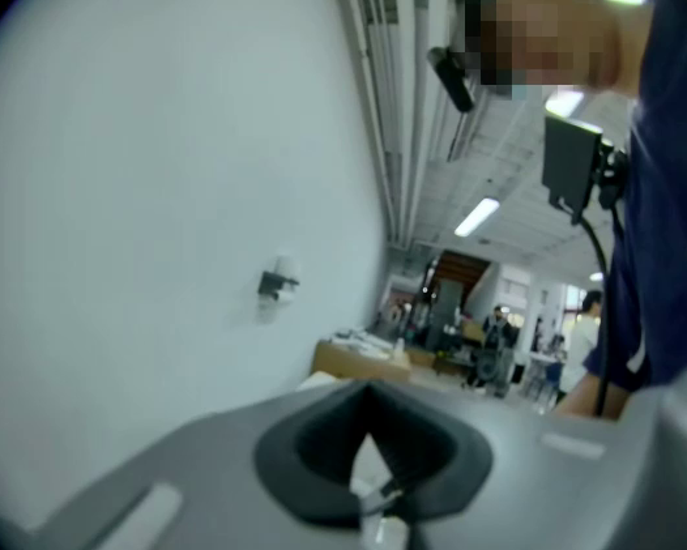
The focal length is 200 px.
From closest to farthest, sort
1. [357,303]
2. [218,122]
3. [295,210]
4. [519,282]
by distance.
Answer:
[218,122] → [295,210] → [357,303] → [519,282]

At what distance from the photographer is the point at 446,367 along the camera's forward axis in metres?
3.118

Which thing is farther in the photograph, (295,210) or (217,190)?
(295,210)

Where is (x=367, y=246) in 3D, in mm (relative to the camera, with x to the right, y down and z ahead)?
(301, -365, 2459)

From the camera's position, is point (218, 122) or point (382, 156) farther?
point (382, 156)

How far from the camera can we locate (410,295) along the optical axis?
14.353ft

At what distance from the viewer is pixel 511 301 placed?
3.167 m

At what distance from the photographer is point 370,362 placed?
1.460 m

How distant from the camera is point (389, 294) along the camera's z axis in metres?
4.522

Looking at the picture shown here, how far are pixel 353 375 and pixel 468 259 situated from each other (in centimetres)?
370.0

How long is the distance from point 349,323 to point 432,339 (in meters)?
1.931

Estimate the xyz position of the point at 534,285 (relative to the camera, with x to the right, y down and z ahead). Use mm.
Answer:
(3775, 172, 2890)

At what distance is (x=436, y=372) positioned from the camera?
3.038m

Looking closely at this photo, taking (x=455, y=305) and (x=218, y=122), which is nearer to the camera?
(x=218, y=122)

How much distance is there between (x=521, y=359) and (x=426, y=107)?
13.389 ft

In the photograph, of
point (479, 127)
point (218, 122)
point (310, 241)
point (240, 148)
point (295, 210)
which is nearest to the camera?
point (218, 122)

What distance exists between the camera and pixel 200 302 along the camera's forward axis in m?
0.535

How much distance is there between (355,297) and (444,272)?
2.581 m

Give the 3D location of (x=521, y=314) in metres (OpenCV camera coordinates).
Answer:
(3.610, 0.778, 3.054)

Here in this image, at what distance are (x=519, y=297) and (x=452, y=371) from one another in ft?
6.849

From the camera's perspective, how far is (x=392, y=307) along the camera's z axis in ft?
14.788

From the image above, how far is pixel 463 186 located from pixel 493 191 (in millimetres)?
406

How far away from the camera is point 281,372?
109.3cm
